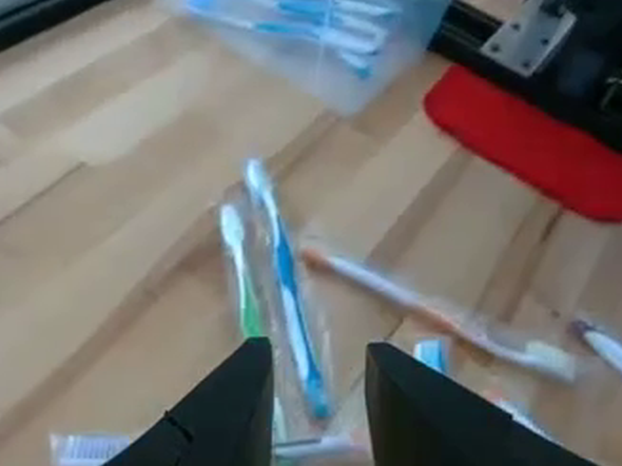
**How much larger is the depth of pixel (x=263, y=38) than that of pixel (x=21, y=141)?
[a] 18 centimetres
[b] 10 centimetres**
b

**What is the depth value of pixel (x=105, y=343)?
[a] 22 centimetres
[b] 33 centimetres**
b

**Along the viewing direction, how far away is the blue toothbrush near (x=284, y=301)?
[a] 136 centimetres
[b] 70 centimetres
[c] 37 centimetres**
c

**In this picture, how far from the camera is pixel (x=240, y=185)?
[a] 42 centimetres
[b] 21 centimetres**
a

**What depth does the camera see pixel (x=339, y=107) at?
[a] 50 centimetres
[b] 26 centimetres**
a

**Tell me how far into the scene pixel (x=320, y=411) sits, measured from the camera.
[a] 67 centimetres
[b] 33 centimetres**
b

